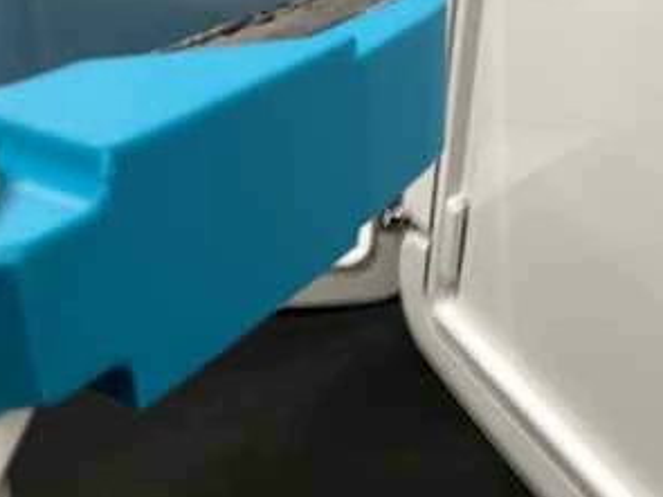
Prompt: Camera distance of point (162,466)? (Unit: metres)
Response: 0.38 metres from the camera.

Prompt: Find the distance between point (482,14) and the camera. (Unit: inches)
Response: Maybe 14 inches.

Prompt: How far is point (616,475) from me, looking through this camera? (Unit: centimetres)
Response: 32 centimetres or so.

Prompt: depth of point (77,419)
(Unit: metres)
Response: About 0.40 metres from the camera.

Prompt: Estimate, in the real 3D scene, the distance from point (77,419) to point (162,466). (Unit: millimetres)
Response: I'd say 46 millimetres.

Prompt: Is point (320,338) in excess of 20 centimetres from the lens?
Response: yes

